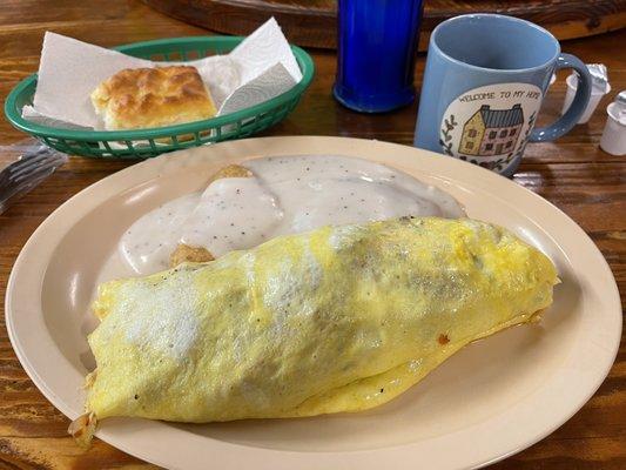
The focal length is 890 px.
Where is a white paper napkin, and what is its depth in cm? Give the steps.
Pixel: (220, 74)
Endpoints: (36, 86), (297, 65)
Size in pixels = sqrt((297 - 36)^2 + (86 - 65)^2) = 262 px
True size ≈ 19.4 cm
Distance = focal length * true size / size in pixels = 890 * 19.4 / 262 = 65.9 cm
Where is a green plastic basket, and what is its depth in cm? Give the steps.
Pixel: (162, 133)
Endpoints: (12, 123), (310, 81)
Size in pixels = sqrt((310 - 12)^2 + (123 - 81)^2) = 301 px
True size ≈ 20.4 cm
Distance = focal length * true size / size in pixels = 890 * 20.4 / 301 = 60.3 cm
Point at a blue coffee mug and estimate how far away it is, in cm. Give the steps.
Pixel: (492, 89)
Endpoints: (415, 143), (558, 42)
Size in pixels = sqrt((558 - 415)^2 + (143 - 42)^2) = 175 px
True size ≈ 11.4 cm
Distance = focal length * true size / size in pixels = 890 * 11.4 / 175 = 58.0 cm
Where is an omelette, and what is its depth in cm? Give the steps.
Pixel: (308, 320)
Endpoints: (89, 376), (551, 267)
Size in pixels = sqrt((551 - 89)^2 + (376 - 267)^2) = 475 px
True size ≈ 24.7 cm
Distance = focal length * true size / size in pixels = 890 * 24.7 / 475 = 46.3 cm
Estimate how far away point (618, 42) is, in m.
0.78
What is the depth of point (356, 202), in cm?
55.8
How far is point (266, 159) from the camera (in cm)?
59.3
